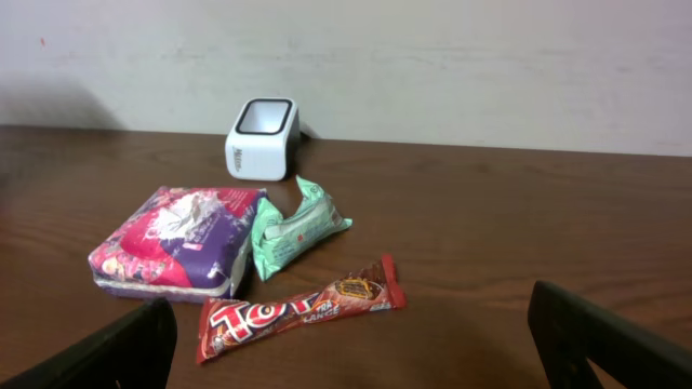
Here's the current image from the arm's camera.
[request] If a tool sweeps the green pack at x=282, y=238 leftward in the camera image, does the green pack at x=282, y=238 get closer to the purple pack at x=174, y=253?
[A] yes
[B] no
[reply] [A] yes
[request] If the green pack at x=282, y=238 and the purple pack at x=174, y=253 were swept leftward together in the camera's view, which of the green pack at x=282, y=238 or the purple pack at x=174, y=253 would be at the back, liable to be bumped from behind?
[A] the purple pack
[B] the green pack
[reply] [B] the green pack
